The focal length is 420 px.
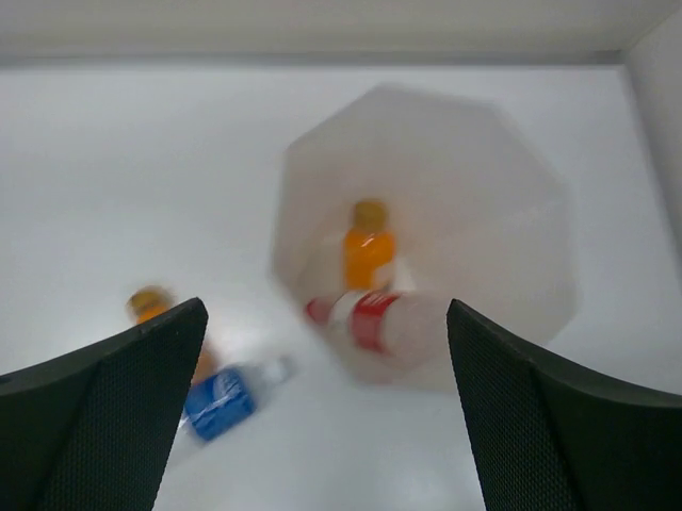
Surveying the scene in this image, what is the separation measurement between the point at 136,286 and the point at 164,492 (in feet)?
0.787

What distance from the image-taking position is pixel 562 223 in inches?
24.59

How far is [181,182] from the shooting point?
0.551 m

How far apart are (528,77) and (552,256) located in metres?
0.299

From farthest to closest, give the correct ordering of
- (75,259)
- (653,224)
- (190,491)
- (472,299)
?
(653,224) > (472,299) > (75,259) > (190,491)

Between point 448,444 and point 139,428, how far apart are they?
1.653 ft

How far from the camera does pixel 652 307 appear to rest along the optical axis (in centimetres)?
61.7

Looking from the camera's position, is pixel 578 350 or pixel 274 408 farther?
pixel 578 350

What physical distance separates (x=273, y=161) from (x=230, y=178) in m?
0.063

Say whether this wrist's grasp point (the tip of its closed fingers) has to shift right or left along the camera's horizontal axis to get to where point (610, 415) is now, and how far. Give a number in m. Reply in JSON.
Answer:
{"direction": "right", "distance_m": 0.043}

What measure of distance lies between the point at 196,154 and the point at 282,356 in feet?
0.956

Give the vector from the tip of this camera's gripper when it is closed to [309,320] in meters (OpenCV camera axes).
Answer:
(-0.034, 0.062, 0.385)

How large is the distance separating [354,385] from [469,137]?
1.317ft

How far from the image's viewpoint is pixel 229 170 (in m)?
0.564

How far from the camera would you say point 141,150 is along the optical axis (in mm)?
552

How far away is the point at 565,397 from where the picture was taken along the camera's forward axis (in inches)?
2.72

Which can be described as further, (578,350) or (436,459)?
(578,350)

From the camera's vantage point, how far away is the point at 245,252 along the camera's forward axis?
1.782ft

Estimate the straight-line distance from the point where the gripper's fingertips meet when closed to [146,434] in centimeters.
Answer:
6.8

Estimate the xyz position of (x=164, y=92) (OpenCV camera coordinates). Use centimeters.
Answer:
(-24.4, -23.2, 57.5)

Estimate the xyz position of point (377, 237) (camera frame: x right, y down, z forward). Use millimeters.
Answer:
(43, -25, 496)

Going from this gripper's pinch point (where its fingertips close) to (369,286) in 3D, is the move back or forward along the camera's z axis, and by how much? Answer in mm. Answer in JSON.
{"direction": "forward", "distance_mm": 344}

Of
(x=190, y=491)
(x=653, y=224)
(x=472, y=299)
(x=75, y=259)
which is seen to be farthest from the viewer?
(x=653, y=224)

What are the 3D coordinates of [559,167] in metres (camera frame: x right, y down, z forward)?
(0.341, -0.143, 0.646)

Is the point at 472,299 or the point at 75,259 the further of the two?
the point at 472,299

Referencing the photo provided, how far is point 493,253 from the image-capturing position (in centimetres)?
59.6

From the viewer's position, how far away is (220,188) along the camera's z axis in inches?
21.92
